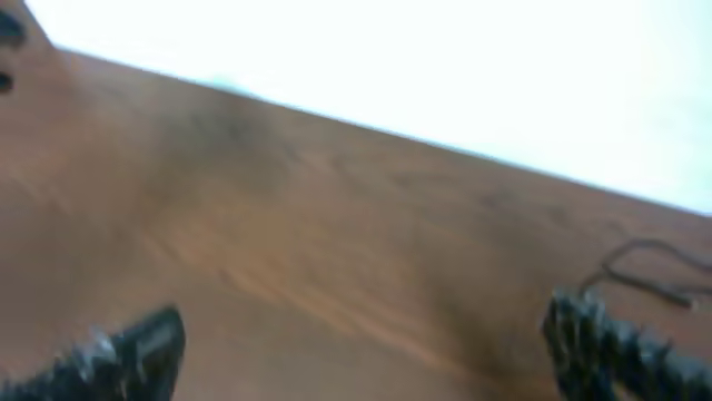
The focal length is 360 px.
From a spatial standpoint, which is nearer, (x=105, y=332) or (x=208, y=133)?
(x=105, y=332)

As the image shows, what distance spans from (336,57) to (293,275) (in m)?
0.35

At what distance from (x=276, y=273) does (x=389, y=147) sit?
0.906 feet

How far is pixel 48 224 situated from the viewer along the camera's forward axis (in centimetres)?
48.4

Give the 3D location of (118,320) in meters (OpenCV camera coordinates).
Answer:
(-0.262, 0.136, 0.400)

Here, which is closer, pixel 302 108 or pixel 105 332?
pixel 105 332

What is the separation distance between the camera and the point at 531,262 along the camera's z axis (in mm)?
451

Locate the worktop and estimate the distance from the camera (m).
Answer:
(335, 224), 0.488 m

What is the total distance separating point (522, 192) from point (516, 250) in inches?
4.21

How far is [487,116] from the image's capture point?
543 millimetres

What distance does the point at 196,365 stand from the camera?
369mm

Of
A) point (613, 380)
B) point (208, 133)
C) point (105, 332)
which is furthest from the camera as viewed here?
point (208, 133)

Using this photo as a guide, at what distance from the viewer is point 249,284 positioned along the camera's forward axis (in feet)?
1.41

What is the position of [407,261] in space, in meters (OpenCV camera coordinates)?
(0.069, 0.078, 0.451)

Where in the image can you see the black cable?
(666, 292)

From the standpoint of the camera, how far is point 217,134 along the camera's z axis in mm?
610

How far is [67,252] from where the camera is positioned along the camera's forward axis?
457 mm

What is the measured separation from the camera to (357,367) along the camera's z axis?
37.0cm

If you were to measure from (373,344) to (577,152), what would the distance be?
0.41 metres
